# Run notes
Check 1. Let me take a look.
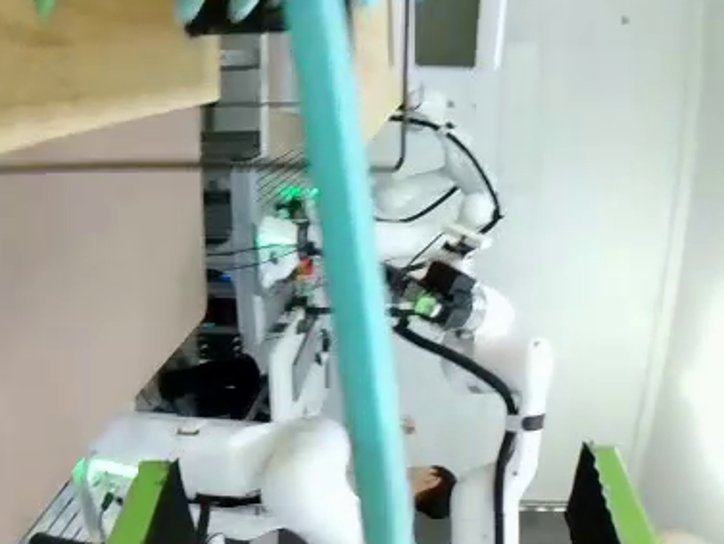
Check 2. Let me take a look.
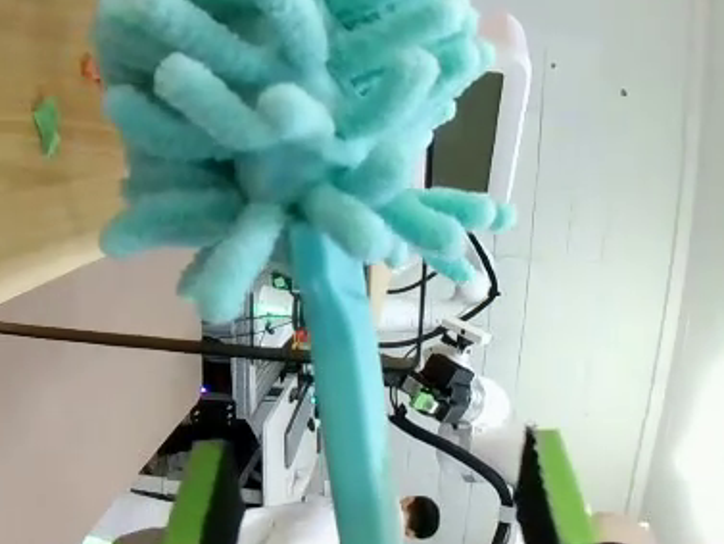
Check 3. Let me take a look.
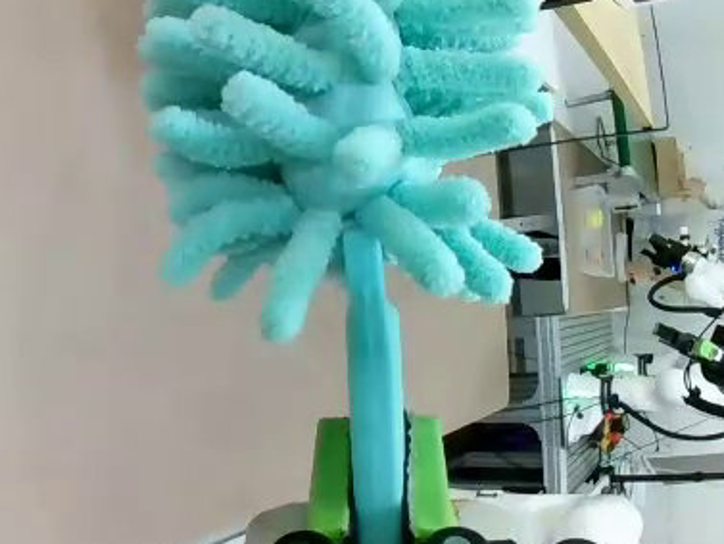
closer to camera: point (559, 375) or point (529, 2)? Point (529, 2)
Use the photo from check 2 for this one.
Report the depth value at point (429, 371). 102 centimetres
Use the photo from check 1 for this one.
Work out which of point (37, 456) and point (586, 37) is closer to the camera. Point (37, 456)
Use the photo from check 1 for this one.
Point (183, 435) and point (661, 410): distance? 347 centimetres
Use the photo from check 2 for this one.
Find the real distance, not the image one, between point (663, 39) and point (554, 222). 115 centimetres
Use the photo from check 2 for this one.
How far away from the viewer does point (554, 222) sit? 359 centimetres
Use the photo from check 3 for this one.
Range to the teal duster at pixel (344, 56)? 11 centimetres
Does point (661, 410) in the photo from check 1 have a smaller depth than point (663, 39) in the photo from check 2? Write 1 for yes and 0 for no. 0
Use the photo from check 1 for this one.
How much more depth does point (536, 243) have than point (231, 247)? 162 centimetres
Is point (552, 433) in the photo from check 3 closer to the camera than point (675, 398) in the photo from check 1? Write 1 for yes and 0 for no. 1
